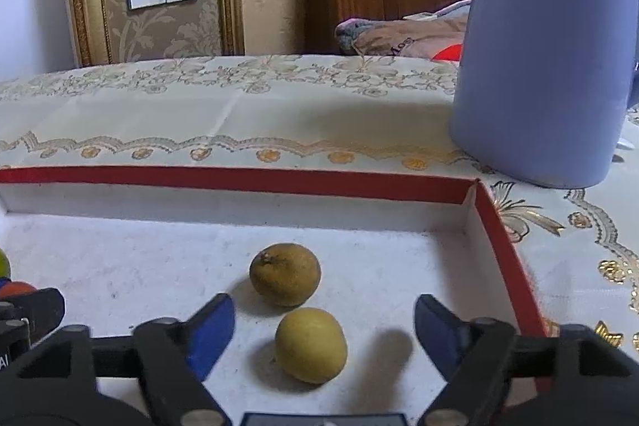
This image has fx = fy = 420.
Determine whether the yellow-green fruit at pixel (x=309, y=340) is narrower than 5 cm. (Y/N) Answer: Y
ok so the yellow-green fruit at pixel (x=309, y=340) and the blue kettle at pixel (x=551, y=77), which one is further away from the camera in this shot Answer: The blue kettle
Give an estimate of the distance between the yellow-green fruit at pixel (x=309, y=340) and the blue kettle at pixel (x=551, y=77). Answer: 23.5 cm
